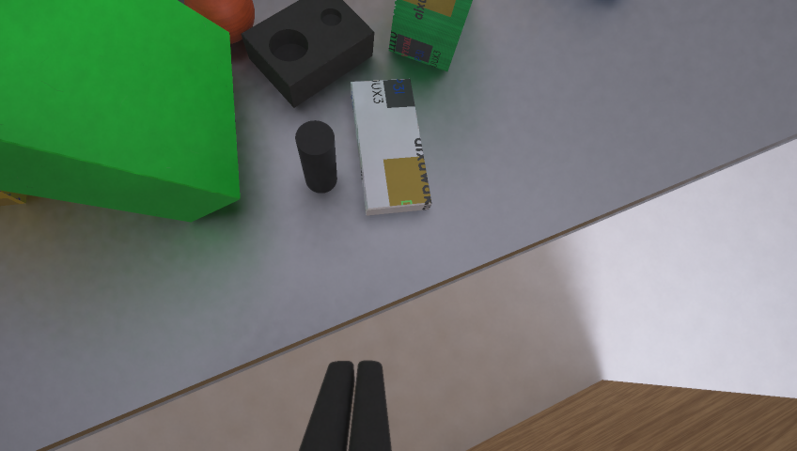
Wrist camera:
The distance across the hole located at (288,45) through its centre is 2.5 cm.
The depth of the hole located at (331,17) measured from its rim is 0.5 cm.
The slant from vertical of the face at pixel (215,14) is 37 deg.
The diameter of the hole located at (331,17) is 1.4 cm.
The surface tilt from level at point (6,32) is 51 deg.
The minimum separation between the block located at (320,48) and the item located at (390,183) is 1.3 cm.
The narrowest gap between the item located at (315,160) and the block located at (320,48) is 4.4 cm.
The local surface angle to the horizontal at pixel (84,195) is 90 deg.
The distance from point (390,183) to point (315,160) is 5.6 cm.
